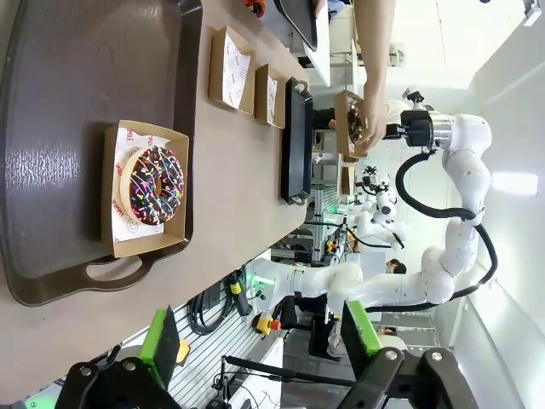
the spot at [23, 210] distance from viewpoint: 22 cm.
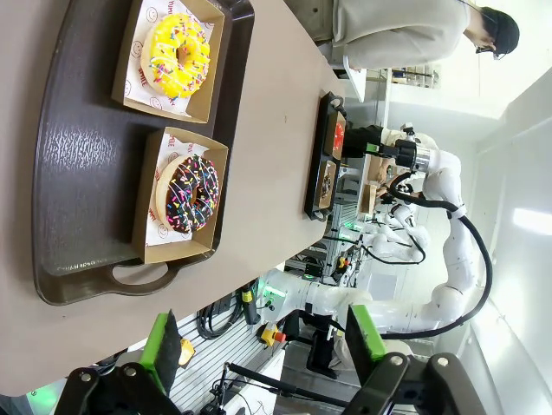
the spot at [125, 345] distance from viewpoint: 33 cm.
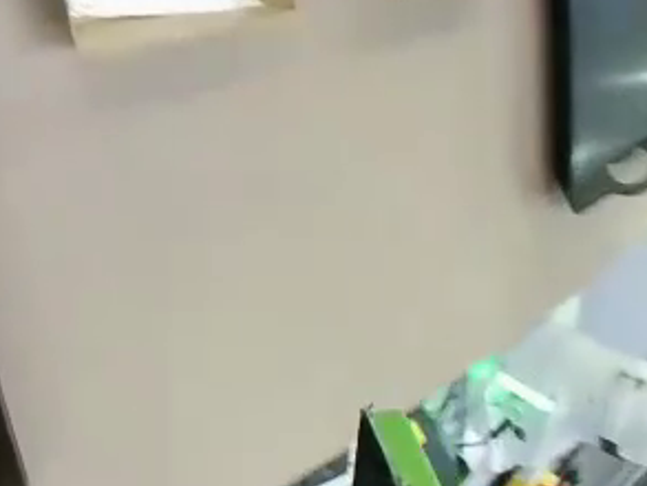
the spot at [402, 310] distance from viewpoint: 59 cm.
